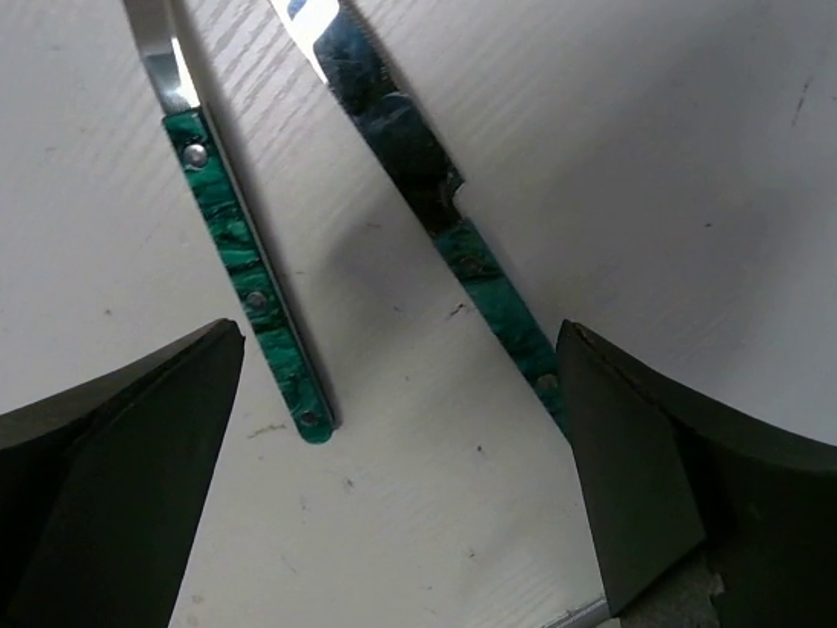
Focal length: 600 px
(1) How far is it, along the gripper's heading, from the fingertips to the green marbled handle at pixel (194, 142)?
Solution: About 47 mm, forward only.
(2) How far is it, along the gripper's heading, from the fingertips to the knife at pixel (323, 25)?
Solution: About 64 mm, forward only.
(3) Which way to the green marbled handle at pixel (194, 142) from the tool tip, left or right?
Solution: Left for the green marbled handle at pixel (194, 142).
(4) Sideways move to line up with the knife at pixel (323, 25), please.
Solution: Estimate: 20 mm left.
